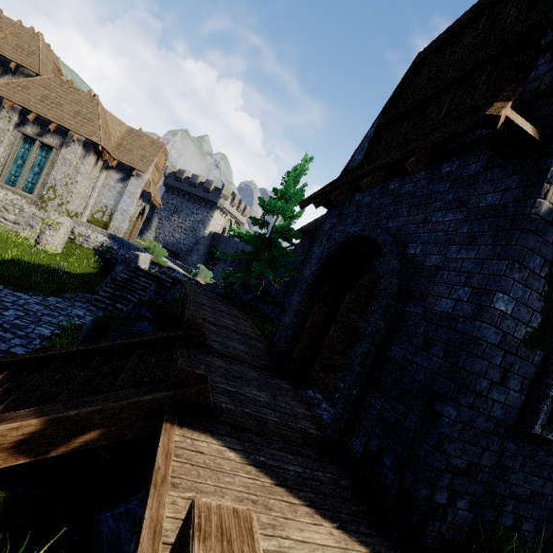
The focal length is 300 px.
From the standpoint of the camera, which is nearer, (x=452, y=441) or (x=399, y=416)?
(x=452, y=441)

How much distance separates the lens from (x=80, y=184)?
21.1 m

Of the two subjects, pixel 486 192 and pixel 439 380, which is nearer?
pixel 439 380

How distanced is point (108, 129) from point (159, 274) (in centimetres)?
1417

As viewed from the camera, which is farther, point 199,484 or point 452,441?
point 452,441

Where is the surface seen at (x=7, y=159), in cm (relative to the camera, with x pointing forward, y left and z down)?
(1944, 1716, -745)

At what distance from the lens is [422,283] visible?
4.48 meters

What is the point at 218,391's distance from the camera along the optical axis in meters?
5.15

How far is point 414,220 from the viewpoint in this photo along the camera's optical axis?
530 centimetres

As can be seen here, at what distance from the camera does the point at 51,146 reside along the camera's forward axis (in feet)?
65.4

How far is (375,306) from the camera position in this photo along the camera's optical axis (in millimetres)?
9439

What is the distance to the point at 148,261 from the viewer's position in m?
18.0

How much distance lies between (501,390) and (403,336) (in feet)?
4.17

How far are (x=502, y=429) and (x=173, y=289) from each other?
10766mm

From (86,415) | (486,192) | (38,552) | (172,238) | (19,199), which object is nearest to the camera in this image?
(38,552)

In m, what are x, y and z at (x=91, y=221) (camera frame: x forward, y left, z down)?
(23.64, 14.39, -4.30)

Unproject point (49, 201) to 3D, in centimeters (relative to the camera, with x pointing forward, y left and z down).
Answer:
(2010, 1498, -497)

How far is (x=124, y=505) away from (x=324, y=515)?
6.97ft

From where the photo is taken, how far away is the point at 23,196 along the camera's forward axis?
19777 millimetres

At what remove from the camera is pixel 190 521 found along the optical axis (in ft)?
4.44

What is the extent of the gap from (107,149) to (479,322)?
995 inches

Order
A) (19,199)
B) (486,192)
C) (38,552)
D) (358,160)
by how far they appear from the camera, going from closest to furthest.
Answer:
(38,552)
(486,192)
(358,160)
(19,199)

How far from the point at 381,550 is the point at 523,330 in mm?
2827
